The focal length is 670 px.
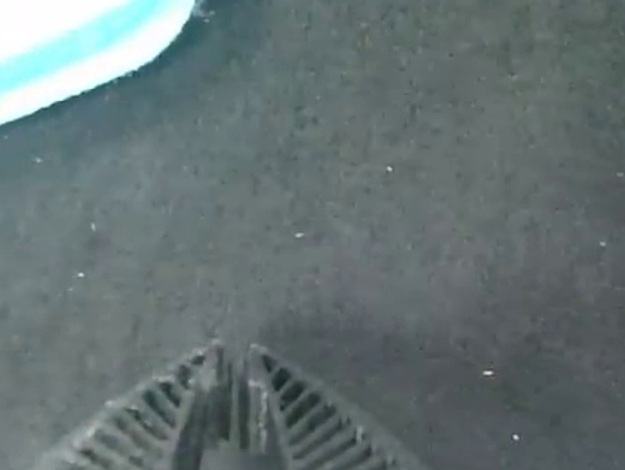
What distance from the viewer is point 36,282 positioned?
13.5cm

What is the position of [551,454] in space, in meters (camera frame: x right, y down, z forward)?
(0.048, 0.044, 0.136)

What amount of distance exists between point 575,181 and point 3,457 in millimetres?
129

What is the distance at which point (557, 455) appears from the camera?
0.446ft

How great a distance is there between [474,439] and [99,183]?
9.3 centimetres

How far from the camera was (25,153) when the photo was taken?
5.43 inches

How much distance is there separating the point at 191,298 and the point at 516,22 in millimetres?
88

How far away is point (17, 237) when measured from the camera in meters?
0.136

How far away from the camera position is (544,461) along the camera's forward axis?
136mm

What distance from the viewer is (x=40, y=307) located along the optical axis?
13.5 centimetres

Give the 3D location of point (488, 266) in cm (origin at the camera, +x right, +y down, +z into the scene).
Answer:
(3.6, 0.6, 13.9)

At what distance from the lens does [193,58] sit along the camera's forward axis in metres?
0.141

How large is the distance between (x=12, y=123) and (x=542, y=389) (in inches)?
4.78

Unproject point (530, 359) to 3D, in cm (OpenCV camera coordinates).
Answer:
(4.4, 2.5, 13.8)

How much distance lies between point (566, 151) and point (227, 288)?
0.075 m

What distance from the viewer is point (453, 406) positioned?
136mm

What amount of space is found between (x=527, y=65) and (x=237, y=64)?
60 mm

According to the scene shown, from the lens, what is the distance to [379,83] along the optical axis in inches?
5.60
